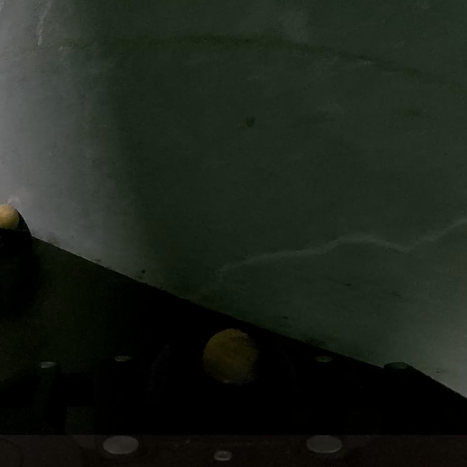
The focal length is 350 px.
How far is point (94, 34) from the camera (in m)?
0.12
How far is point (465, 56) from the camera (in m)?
0.08
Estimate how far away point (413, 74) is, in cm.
8.9
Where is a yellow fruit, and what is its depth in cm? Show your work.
Position in the image: (229, 355)
Edges: (230, 328), (230, 386)
Size in pixels = 386 - 328 = 58 px
True size ≈ 2.5 cm
Depth = focal length * true size / size in pixels = 350 * 2.5 / 58 = 15.1 cm
